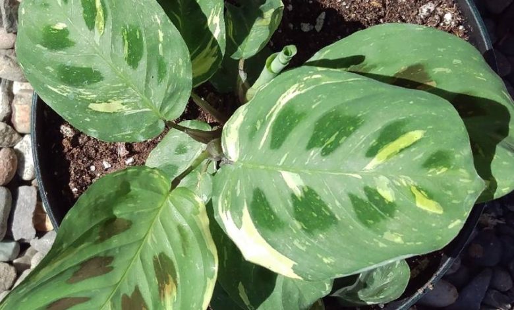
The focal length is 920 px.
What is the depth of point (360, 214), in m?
0.336
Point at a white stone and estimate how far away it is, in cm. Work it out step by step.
Position in the image: (25, 158)
Edge pixels: (24, 136), (27, 180)
Apparent size = √((27 - 24)² + (180 - 136)²) = 44 px
True size ≈ 2.7 cm
Distance from the camera = focal length · true size / apparent size = 920 · 2.7 / 44 = 56.5 cm
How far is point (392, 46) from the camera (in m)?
0.386
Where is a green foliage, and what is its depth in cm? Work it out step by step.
Position in the image: (375, 285)
Edge pixels: (331, 295), (410, 273)
Apparent size = √((410 - 331)² + (295 - 273)²) = 82 px
True size ≈ 3.9 cm
Distance from the camera = focal length · true size / apparent size = 920 · 3.9 / 82 = 43.8 cm
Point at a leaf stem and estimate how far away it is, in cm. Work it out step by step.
Position in the image: (197, 132)
Edge pixels: (166, 123), (219, 137)
Apparent size = √((219 - 166)² + (137 - 123)²) = 55 px
True size ≈ 2.5 cm
Distance from the camera = focal length · true size / apparent size = 920 · 2.5 / 55 = 41.8 cm
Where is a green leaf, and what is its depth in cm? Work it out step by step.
Position in the image: (341, 175)
Edge pixels: (215, 181), (474, 167)
Apparent size = √((474 - 215)² + (181 - 167)²) = 259 px
True size ≈ 9.6 cm
Distance from the camera = focal length · true size / apparent size = 920 · 9.6 / 259 = 34.1 cm
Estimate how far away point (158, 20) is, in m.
0.372
